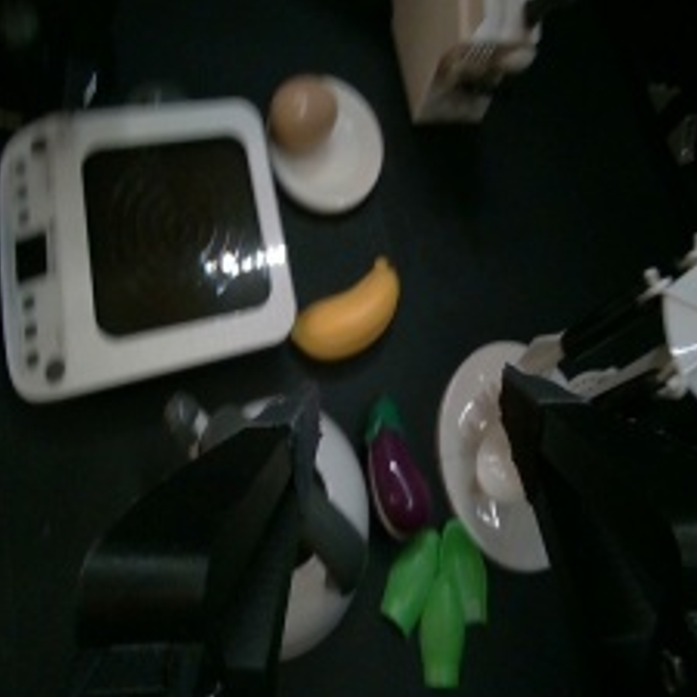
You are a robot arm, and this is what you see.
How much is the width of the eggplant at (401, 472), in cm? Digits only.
3.3
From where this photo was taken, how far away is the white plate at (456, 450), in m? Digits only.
0.405
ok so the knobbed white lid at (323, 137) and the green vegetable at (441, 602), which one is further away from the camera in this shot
knobbed white lid
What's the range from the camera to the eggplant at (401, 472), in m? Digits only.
0.351
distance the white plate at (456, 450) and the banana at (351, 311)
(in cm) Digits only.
12.3
